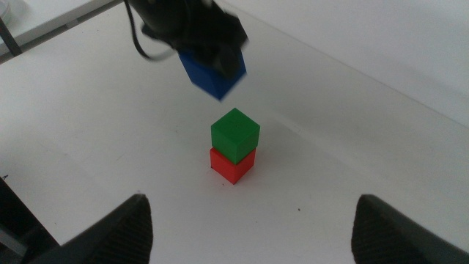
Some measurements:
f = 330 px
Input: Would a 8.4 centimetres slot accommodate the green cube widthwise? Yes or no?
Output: Yes.
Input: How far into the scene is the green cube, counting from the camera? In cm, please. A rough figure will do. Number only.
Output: 45
